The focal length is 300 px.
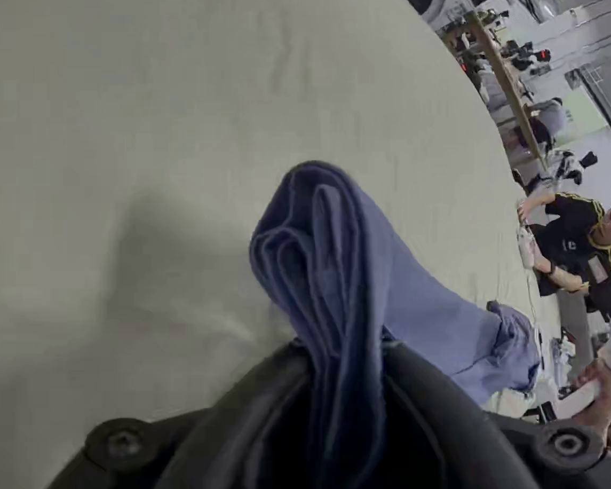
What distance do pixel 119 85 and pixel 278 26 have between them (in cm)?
16.6

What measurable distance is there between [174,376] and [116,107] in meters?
0.13

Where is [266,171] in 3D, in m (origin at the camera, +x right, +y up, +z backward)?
(-0.026, 0.046, -0.188)

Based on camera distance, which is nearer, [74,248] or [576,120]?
[74,248]

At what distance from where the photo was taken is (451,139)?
0.51 meters

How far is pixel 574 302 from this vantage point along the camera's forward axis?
8.596 ft

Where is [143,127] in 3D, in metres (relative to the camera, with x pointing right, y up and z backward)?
(-0.085, 0.055, -0.134)

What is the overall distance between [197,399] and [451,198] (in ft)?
1.41

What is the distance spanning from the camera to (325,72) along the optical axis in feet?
0.85

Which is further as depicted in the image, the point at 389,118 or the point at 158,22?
the point at 389,118

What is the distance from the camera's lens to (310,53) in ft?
0.81

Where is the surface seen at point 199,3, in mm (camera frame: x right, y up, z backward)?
(-83, 166, -162)

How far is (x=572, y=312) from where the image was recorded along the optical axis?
8.548ft

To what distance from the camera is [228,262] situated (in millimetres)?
160

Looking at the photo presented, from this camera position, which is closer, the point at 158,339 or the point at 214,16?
the point at 158,339

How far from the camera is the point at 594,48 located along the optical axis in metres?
3.46

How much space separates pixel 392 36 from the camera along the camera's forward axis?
0.44 metres

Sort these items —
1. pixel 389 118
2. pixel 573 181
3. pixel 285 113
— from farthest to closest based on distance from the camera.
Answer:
pixel 573 181
pixel 389 118
pixel 285 113

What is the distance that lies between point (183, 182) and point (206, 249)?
0.118 feet

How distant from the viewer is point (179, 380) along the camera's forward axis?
12.9cm

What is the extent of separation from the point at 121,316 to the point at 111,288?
1.3 centimetres

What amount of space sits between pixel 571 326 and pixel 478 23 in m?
3.40

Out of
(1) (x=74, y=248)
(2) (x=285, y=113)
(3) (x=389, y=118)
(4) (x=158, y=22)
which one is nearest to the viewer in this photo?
(1) (x=74, y=248)
